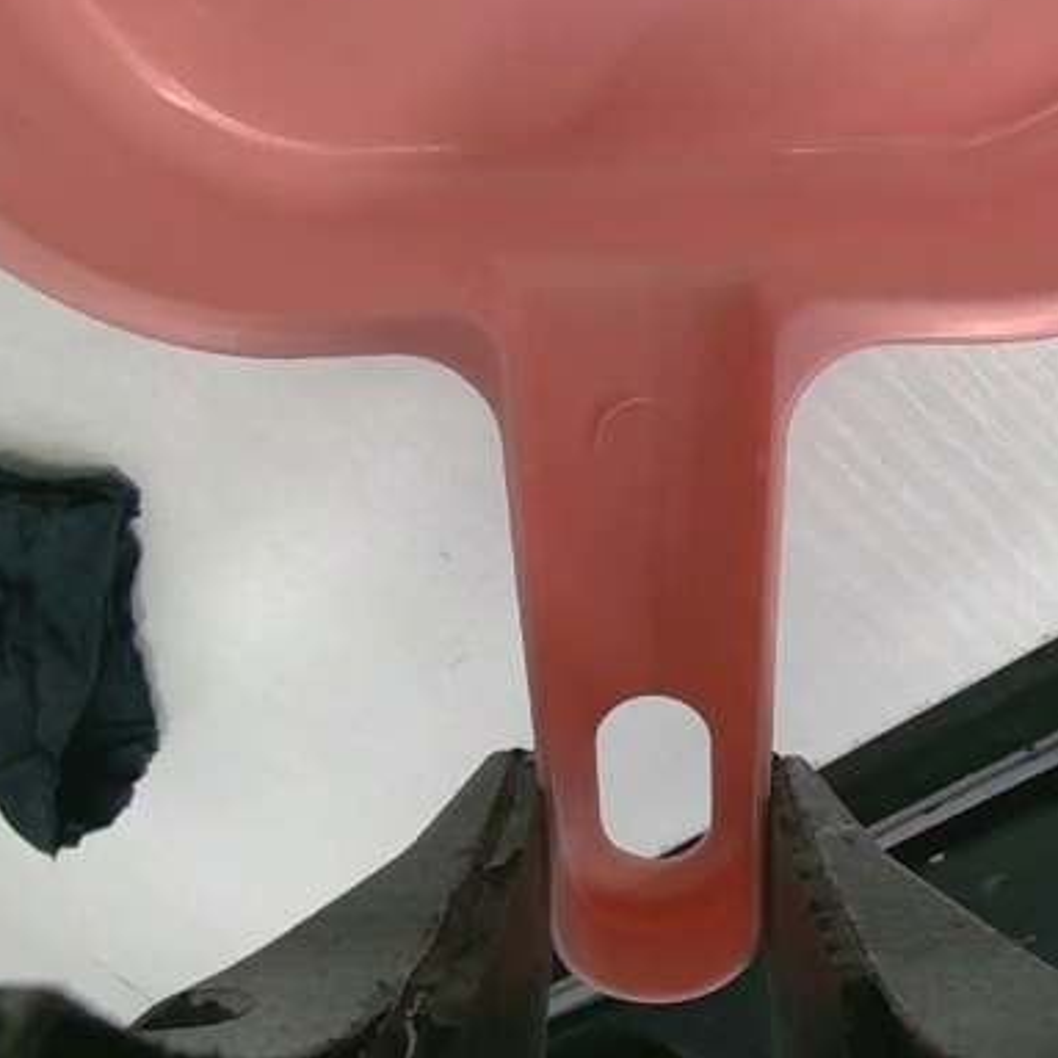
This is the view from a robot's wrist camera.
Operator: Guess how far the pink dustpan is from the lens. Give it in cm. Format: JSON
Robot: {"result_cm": 12.6}
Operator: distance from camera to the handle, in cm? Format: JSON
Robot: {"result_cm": 11.6}
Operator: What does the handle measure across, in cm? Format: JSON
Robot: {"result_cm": 2.6}
